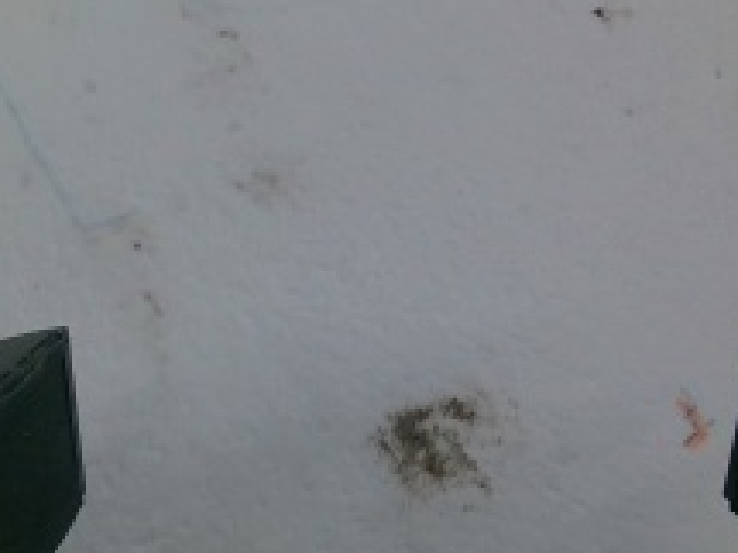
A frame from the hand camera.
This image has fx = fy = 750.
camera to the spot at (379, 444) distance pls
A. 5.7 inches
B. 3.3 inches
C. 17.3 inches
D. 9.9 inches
A
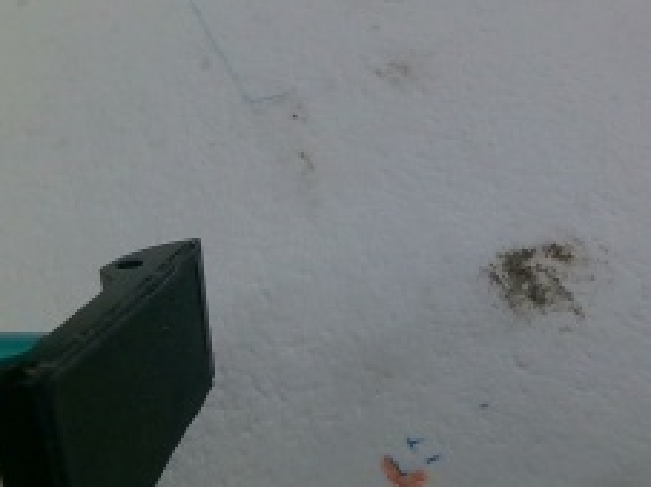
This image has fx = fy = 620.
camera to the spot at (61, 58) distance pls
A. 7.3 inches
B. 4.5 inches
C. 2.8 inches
A
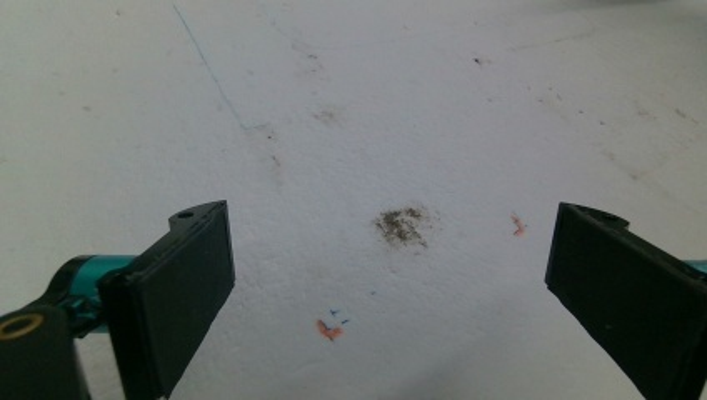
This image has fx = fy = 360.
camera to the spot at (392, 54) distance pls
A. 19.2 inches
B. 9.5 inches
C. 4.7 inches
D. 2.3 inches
B
